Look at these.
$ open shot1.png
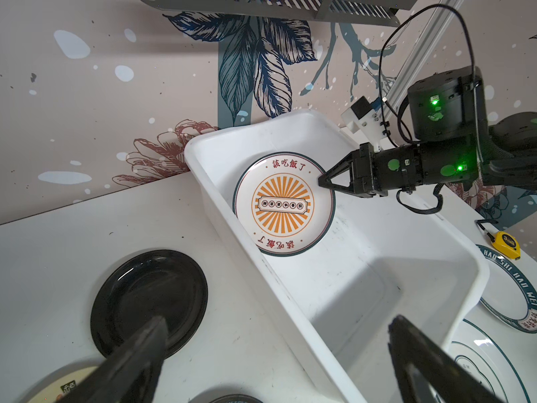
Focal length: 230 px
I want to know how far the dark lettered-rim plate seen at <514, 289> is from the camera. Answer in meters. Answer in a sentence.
The depth of the dark lettered-rim plate seen at <514, 289> is 0.499 m.
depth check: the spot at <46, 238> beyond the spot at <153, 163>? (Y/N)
N
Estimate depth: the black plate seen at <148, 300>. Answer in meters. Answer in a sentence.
The distance between the lens and the black plate seen at <148, 300> is 0.350 m.
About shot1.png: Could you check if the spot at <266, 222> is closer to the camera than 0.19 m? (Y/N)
N
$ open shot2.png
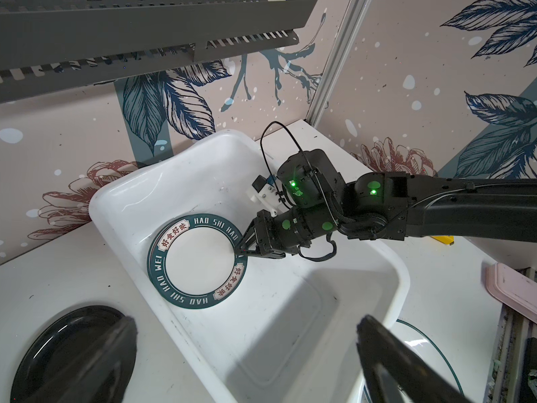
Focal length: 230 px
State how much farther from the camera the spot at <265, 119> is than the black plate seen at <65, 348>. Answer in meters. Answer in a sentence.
Taking the black plate seen at <65, 348> as the reference, the spot at <265, 119> is farther away by 0.394 m.
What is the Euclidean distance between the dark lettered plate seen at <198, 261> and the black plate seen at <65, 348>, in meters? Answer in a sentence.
Measured point to point, the dark lettered plate seen at <198, 261> and the black plate seen at <65, 348> are 0.225 m apart.
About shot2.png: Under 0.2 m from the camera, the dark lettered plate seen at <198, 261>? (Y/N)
N
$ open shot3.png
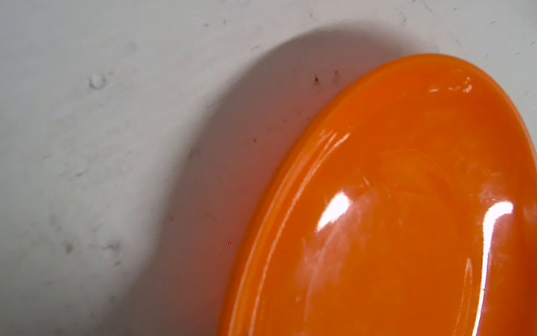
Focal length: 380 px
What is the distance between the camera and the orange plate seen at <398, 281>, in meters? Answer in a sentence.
From where the picture was taken, the orange plate seen at <398, 281> is about 0.132 m away.
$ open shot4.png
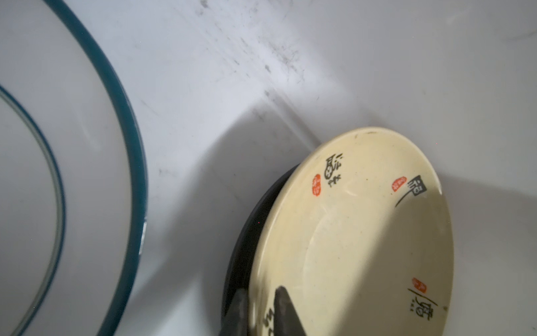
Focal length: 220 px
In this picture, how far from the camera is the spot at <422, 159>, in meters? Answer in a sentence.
The distance between the lens and the spot at <422, 159> is 0.139 m.
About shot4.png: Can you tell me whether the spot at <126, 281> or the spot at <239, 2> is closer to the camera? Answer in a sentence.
Between the spot at <126, 281> and the spot at <239, 2>, the one closer to the camera is the spot at <126, 281>.
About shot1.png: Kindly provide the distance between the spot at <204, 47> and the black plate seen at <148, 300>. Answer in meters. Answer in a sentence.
The vector from the spot at <204, 47> to the black plate seen at <148, 300> has a length of 0.388 m.
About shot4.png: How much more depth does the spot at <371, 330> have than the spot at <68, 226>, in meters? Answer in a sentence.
Along the optical axis, the spot at <371, 330> lies beyond the spot at <68, 226> by 0.069 m.
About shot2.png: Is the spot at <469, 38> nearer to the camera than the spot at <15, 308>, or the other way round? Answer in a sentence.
Measured from the camera, the closer of the spot at <15, 308> and the spot at <469, 38> is the spot at <15, 308>.
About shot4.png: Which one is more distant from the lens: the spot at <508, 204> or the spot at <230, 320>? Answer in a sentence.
Of the two, the spot at <508, 204> and the spot at <230, 320>, the farther is the spot at <508, 204>.
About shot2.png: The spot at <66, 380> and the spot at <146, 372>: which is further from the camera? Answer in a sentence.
When the spot at <66, 380> and the spot at <146, 372> are compared by camera distance, the farther is the spot at <146, 372>.
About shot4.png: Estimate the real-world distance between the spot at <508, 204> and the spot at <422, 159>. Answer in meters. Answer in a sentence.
Taking depth into account, the spot at <508, 204> and the spot at <422, 159> are 0.062 m apart.
